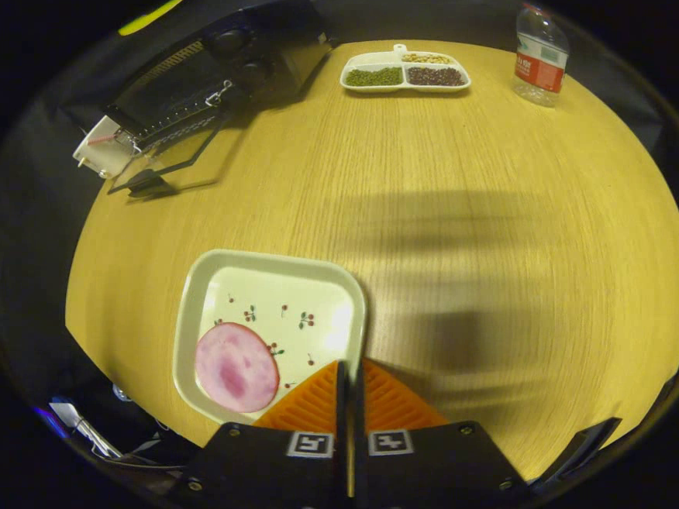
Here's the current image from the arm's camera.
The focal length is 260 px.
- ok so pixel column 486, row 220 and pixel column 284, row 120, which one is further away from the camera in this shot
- pixel column 284, row 120
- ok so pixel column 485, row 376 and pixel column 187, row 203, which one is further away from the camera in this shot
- pixel column 187, row 203
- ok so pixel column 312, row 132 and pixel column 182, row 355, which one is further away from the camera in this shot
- pixel column 312, row 132
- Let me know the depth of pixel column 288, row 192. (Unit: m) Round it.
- 0.20 m
